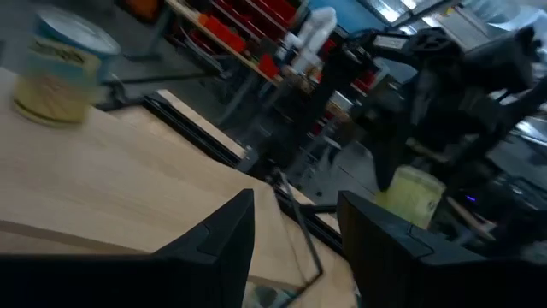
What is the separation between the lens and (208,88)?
3.962m

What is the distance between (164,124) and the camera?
74.2 centimetres

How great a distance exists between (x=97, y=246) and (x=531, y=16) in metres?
3.952

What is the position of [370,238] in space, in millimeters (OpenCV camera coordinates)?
(27, 23, 78)

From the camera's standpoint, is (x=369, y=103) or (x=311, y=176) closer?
(x=369, y=103)

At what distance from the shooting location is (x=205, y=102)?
137.35 inches

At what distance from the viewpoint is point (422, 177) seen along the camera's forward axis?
0.306 meters

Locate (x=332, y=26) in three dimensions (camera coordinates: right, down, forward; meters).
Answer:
(0.516, -1.186, 2.499)

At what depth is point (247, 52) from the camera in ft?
10.573

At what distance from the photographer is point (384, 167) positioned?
12.12 inches

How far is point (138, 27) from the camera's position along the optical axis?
13.719 ft

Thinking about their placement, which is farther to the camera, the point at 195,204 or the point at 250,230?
the point at 195,204

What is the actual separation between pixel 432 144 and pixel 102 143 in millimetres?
397

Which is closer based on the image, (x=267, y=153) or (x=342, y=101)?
(x=267, y=153)

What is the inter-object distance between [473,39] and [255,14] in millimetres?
2815

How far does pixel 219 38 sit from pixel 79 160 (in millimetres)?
3171

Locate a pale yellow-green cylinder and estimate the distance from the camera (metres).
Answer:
(409, 192), 0.303 metres

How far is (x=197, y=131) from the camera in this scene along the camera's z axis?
2.631ft
